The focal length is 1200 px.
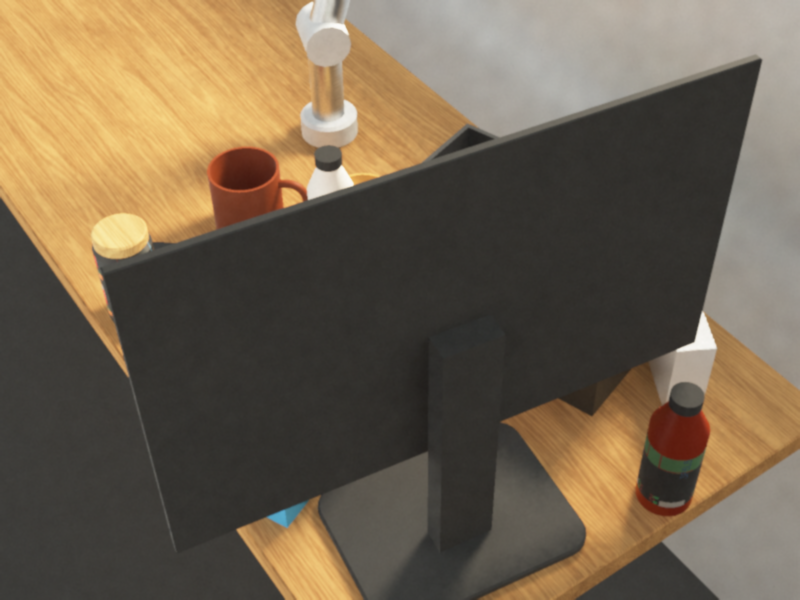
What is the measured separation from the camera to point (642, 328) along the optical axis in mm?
1074

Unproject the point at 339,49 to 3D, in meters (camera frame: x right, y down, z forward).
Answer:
(-0.073, -0.304, 1.456)

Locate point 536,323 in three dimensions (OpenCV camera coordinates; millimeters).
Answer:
(113, 19, 995)

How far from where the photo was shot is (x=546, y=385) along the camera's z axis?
106.3 centimetres

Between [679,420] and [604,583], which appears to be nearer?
[679,420]

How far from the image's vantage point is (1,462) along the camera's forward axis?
2115 mm

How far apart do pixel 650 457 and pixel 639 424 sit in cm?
12.3

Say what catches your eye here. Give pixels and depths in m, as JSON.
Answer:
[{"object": "mug", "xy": [246, 176], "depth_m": 1.451}, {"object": "bottle", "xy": [673, 452], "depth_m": 1.083}]

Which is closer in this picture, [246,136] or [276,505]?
[276,505]

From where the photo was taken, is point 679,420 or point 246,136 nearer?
point 679,420

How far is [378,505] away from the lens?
3.784 ft

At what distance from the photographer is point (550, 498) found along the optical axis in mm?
1156

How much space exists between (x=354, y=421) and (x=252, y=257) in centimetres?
22.0

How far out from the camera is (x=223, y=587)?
6.342 feet

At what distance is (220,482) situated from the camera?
0.94 m

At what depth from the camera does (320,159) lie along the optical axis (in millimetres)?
1290

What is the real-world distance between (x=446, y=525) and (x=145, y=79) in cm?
87.0

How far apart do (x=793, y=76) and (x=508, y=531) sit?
0.59 metres
